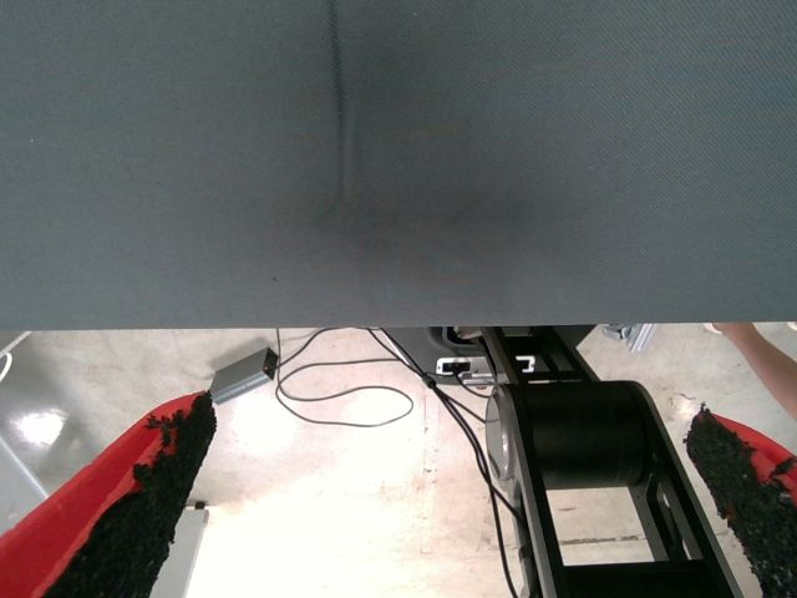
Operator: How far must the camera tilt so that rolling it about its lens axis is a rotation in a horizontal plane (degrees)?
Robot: 37 deg
